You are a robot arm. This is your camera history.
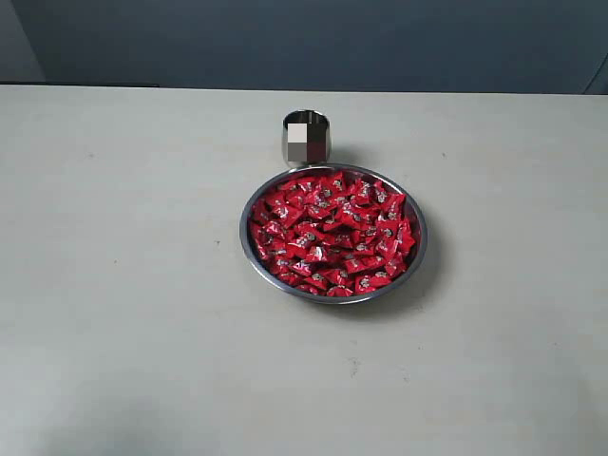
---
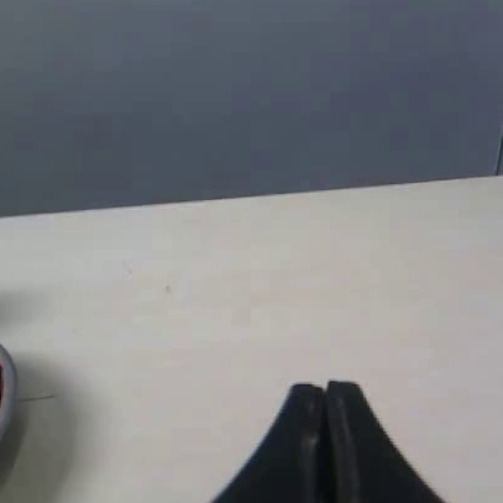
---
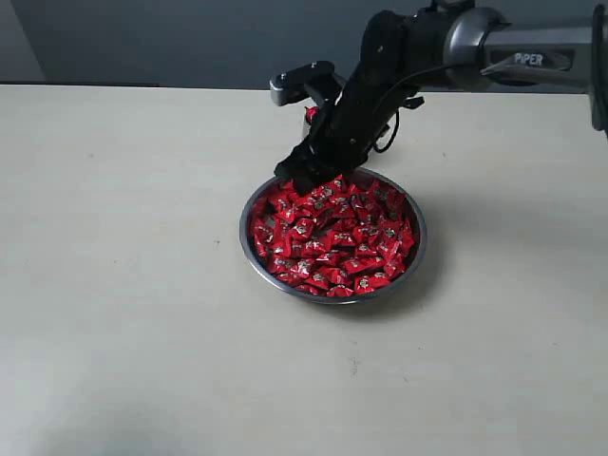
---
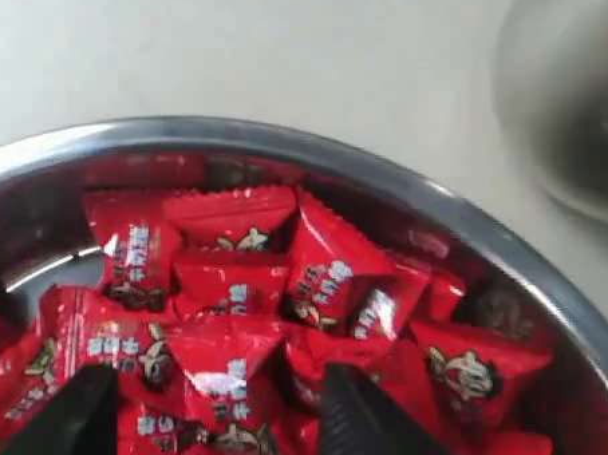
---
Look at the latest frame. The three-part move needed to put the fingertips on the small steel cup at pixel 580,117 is 0.070 metres to the right, 0.048 metres up and 0.027 metres forward.
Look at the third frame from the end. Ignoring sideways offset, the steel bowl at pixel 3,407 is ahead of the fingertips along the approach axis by 0.207 metres.
